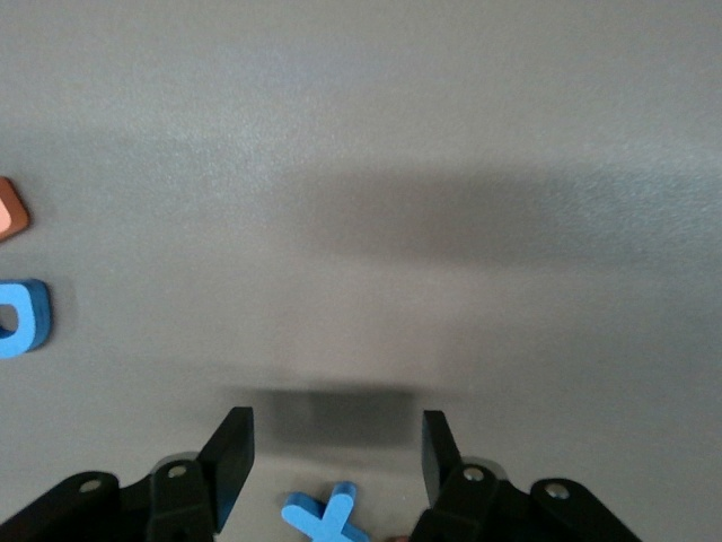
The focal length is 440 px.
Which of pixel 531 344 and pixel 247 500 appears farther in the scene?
pixel 247 500

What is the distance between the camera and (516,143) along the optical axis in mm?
143

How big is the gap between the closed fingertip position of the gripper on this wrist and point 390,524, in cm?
4.4

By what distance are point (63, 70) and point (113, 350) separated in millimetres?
100

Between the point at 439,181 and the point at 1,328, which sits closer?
the point at 439,181

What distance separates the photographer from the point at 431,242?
15.1 centimetres

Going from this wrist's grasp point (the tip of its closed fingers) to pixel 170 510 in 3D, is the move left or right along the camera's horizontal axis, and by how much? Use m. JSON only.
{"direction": "left", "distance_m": 0.030}

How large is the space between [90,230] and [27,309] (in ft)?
0.12

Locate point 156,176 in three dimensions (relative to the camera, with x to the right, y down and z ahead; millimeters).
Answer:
(-73, -35, 152)

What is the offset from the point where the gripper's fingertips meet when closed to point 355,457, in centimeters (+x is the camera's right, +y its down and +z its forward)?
(0.7, 0.8, 0.5)

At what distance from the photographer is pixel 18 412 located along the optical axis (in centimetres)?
17.5

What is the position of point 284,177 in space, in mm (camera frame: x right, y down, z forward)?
(-27, -34, 150)

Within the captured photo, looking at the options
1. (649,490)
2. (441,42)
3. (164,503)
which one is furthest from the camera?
(649,490)

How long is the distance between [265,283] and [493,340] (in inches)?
3.32

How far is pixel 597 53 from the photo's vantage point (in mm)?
136

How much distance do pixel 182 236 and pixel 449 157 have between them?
9.7cm

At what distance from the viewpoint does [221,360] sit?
16.5 cm

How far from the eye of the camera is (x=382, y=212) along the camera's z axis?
0.15 m

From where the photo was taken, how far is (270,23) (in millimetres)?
140

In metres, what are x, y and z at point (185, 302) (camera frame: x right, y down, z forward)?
(-0.066, 0.010, 0.161)

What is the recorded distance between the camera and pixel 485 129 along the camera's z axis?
14.3 centimetres

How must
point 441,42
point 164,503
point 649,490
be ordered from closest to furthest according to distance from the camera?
1. point 164,503
2. point 441,42
3. point 649,490

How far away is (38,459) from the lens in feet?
0.58

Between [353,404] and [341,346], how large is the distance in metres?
0.02

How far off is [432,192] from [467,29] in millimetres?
52

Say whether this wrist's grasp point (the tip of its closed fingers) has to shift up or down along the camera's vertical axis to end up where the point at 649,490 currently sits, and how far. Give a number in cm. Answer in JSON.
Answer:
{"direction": "down", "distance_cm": 1.9}
